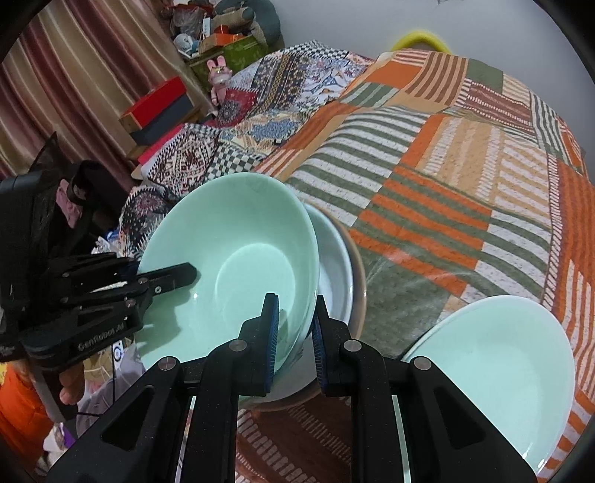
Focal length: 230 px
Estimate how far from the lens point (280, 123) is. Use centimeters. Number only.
56.5
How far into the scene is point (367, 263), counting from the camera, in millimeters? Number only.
183
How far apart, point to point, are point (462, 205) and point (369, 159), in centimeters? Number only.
11.7
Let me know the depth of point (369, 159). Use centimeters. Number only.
24.1
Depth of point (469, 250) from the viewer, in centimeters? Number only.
15.0
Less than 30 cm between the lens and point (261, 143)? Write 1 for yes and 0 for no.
0
